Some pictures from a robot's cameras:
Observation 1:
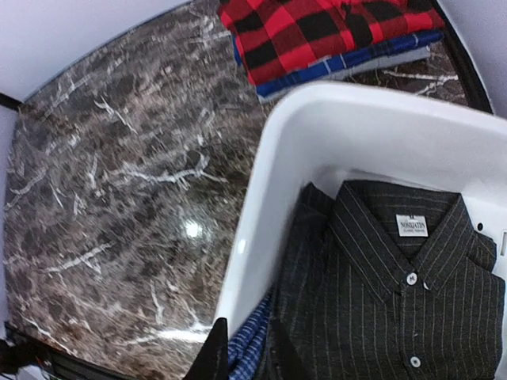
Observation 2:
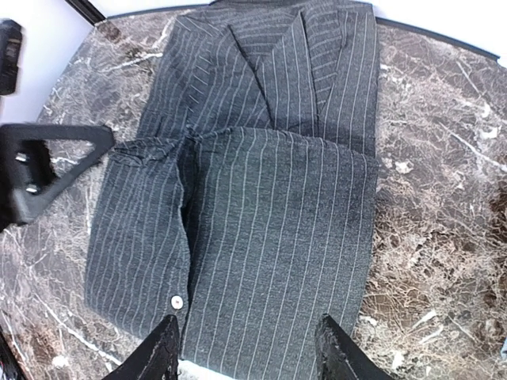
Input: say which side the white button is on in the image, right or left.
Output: Left.
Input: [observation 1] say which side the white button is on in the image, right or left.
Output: Right.
